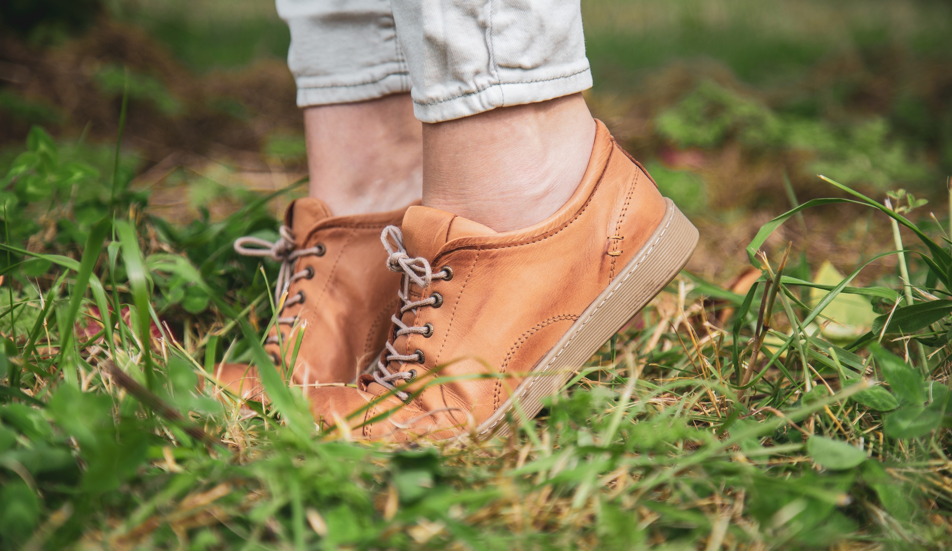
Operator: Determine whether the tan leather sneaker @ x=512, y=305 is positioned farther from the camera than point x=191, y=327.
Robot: no
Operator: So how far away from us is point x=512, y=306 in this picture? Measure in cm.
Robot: approx. 38.3 cm
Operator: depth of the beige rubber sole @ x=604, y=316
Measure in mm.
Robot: approx. 403 mm
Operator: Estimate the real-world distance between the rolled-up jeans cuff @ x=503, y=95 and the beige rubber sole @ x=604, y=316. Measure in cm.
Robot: approx. 14.2 cm
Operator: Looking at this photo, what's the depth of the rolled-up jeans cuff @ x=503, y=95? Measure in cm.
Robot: approx. 35.5 cm
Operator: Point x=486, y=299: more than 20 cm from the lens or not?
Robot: yes
